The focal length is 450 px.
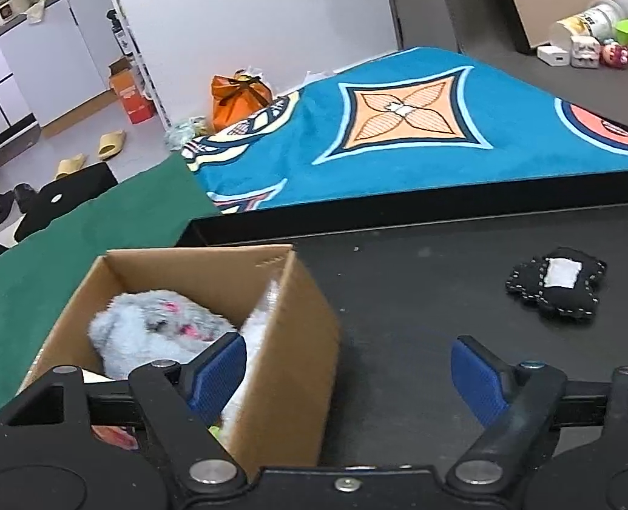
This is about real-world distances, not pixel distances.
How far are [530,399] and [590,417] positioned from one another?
0.020 m

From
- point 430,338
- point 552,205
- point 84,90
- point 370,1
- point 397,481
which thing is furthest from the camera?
point 84,90

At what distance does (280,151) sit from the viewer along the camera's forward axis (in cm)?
50.0

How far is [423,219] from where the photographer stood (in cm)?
34.9

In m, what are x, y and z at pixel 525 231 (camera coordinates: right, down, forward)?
(0.157, -0.017, 0.312)

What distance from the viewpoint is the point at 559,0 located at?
1.934 ft

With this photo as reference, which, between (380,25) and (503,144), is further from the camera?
(380,25)

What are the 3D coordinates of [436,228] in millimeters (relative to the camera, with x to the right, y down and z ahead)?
(95, -20, 343)

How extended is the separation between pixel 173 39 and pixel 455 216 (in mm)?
1332

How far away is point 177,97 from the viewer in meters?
1.460

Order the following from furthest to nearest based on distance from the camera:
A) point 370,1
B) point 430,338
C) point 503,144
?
point 370,1, point 503,144, point 430,338

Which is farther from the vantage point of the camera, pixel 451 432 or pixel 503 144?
pixel 503 144

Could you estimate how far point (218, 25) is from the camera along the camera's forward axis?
1.335 m

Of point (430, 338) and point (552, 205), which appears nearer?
point (430, 338)

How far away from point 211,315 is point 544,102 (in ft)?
1.298

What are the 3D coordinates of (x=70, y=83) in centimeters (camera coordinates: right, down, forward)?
(-137.9, -92.9, 213.6)

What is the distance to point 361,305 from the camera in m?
0.317

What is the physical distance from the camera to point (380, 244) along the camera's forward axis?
0.352m

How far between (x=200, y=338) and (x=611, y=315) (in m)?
0.257

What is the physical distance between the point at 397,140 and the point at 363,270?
0.180m

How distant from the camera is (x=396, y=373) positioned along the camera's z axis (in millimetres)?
270

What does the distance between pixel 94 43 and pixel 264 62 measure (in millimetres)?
1276

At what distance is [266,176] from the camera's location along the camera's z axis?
0.483 meters
